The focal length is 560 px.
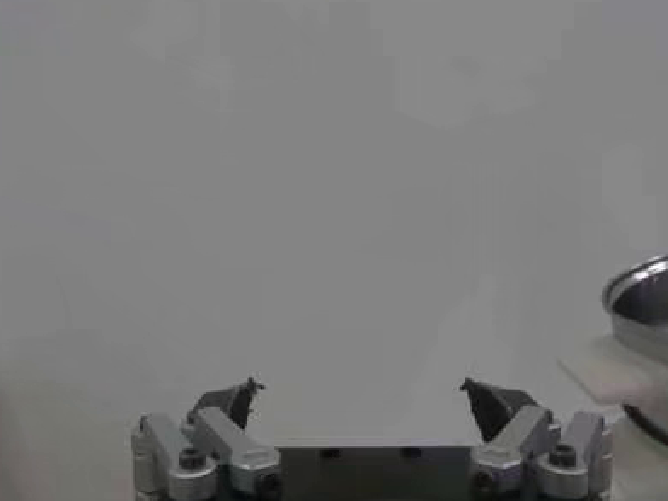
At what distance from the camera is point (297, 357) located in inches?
25.75

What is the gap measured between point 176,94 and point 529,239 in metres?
0.42

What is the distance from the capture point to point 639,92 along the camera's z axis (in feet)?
2.03

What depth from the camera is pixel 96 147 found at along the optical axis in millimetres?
618

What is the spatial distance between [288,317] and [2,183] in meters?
0.35

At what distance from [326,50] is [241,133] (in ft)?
0.42

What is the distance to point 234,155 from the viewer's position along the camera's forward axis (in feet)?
2.04

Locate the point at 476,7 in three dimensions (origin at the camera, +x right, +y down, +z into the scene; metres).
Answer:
(0.153, -0.261, 0.607)

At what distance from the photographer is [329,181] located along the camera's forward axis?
0.63 meters

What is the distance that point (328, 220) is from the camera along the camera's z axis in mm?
634

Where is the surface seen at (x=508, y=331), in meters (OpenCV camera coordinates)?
(0.204, 0.095, 0.654)

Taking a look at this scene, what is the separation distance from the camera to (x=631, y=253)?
64.1 cm

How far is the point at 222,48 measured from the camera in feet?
2.00

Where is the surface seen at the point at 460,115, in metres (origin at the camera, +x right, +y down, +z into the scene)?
(0.140, -0.149, 0.620)

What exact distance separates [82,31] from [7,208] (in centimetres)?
21.2

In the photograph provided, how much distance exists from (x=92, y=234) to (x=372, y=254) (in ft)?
1.04

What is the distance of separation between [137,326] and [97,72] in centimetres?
28.4

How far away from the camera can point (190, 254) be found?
0.64 m
